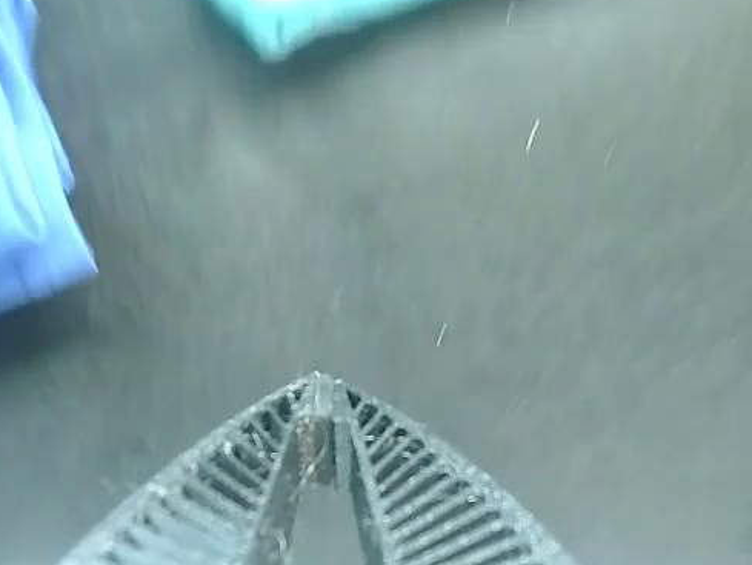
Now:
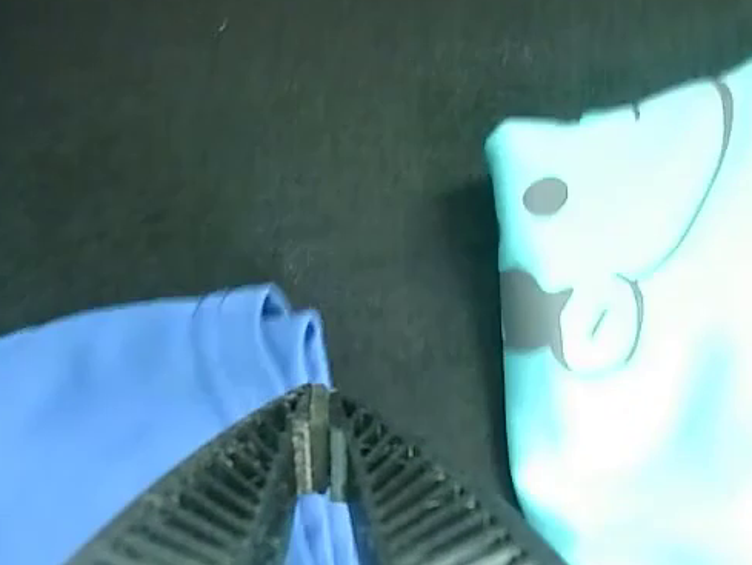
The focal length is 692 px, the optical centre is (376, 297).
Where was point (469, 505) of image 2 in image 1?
on the gripper
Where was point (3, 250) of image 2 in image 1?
out of view
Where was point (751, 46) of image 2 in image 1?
out of view
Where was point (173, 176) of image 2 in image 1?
out of view
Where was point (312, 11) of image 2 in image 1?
out of view
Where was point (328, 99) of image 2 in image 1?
out of view
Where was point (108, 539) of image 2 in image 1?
on the gripper
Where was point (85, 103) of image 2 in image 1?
out of view
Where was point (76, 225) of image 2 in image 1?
out of view
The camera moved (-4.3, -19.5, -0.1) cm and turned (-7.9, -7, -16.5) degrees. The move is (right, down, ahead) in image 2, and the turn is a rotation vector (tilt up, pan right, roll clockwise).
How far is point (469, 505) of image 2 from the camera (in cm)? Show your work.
Match in image 1: it moves with the camera, so can't triangulate
Depth ~ 9.3 cm
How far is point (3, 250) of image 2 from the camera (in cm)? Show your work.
Match in image 1: out of view, so can't triangulate
Depth ~ 18.7 cm
